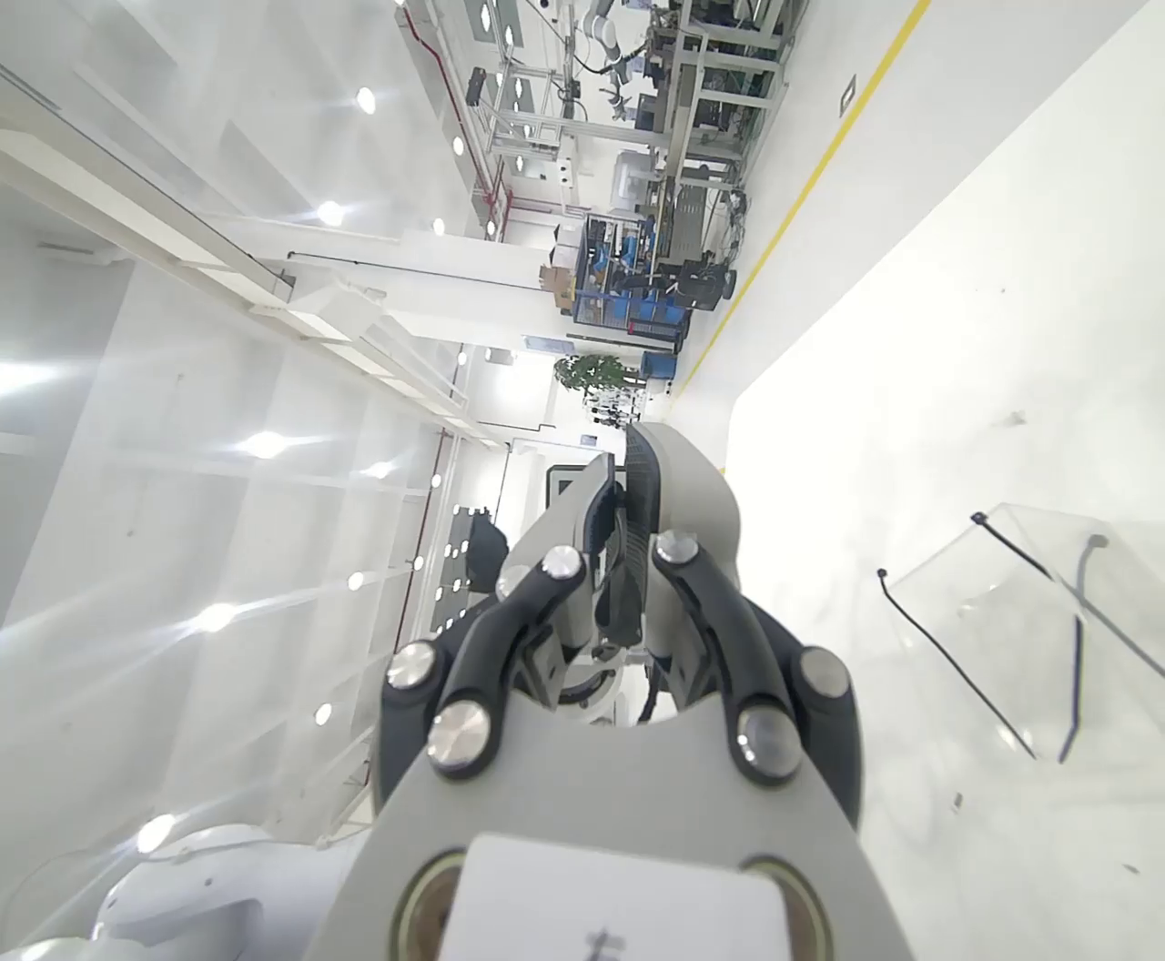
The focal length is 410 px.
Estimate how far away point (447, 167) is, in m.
5.668
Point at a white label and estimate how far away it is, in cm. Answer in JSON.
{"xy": [605, 897], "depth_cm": 4.4}
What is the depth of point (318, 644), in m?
4.945
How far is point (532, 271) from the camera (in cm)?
459.5
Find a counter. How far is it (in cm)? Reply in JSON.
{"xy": [910, 363], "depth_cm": 30.4}
